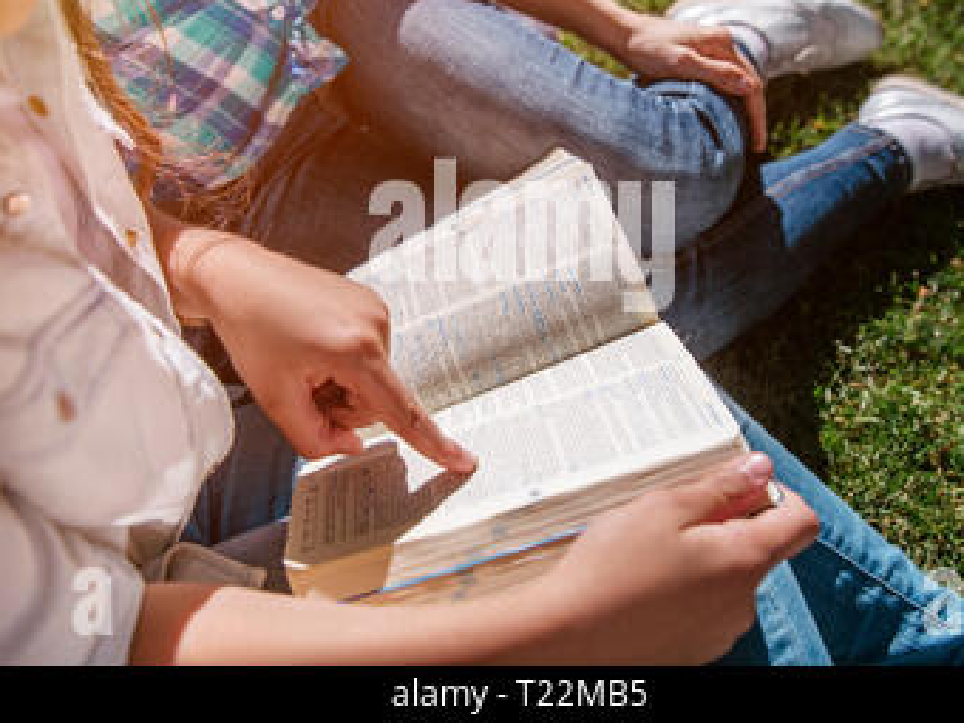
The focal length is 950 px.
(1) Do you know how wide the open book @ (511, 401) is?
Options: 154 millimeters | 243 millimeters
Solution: 243 millimeters
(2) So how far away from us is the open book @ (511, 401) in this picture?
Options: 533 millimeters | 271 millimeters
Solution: 533 millimeters
